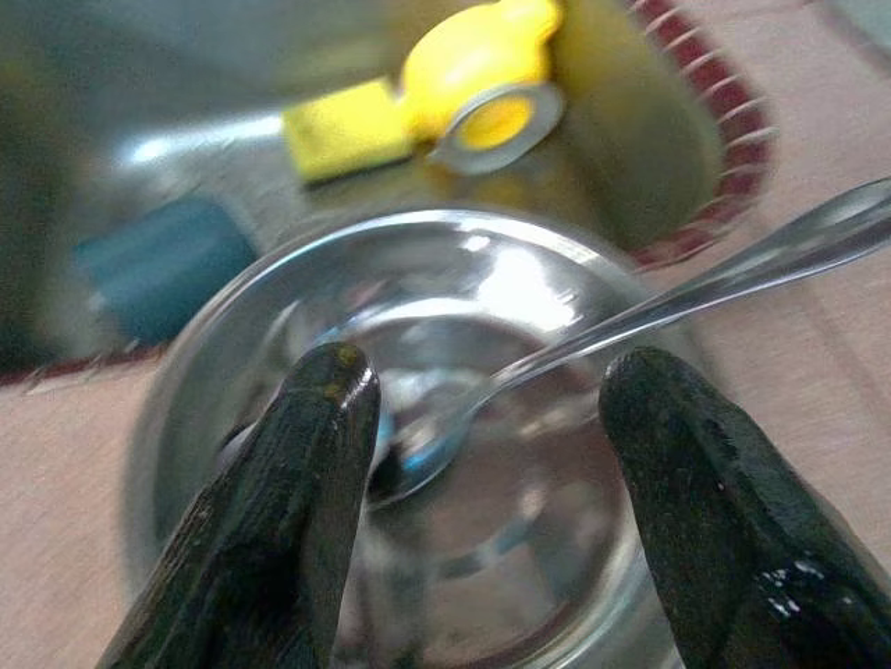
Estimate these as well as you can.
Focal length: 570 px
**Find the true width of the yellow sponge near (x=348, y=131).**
3.4 in

